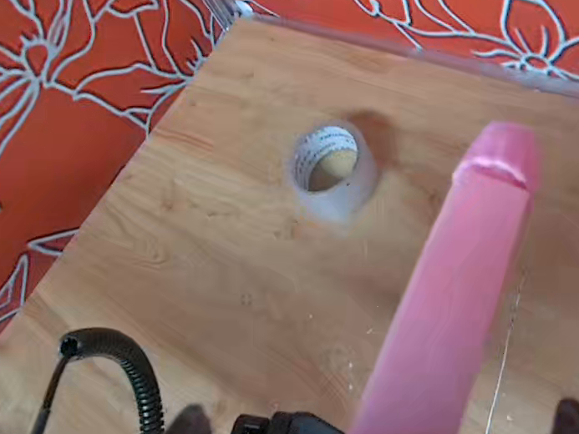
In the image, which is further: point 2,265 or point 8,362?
point 2,265

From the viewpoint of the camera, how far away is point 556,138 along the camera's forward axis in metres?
0.539

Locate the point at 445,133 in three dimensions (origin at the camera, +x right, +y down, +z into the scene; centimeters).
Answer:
(17.6, -8.8, 60.3)

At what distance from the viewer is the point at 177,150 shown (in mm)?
784

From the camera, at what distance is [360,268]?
58.3cm

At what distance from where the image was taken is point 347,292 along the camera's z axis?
22.83 inches

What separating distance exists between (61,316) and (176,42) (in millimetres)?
387

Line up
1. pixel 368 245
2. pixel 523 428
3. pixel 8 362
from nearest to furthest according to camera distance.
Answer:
pixel 523 428 < pixel 368 245 < pixel 8 362

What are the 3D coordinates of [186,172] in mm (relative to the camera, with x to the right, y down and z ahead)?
(-127, -60, 758)

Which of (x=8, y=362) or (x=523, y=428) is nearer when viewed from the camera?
(x=523, y=428)

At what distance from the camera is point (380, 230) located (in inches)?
23.27

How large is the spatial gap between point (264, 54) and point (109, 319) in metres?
0.369

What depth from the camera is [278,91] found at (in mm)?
748

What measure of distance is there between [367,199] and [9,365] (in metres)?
0.451

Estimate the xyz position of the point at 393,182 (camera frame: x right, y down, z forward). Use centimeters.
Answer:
(11.6, -3.8, 60.8)

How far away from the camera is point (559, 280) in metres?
0.484

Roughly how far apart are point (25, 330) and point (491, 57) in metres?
0.631

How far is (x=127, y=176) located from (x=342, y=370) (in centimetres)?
41.1

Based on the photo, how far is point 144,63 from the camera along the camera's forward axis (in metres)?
0.845

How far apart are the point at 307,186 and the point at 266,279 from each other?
0.336 ft

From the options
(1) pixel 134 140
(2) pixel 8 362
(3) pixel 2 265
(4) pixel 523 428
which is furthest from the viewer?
(1) pixel 134 140

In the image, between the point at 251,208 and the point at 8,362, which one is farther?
the point at 8,362

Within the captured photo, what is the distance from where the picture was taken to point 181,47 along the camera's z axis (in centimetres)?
87.9
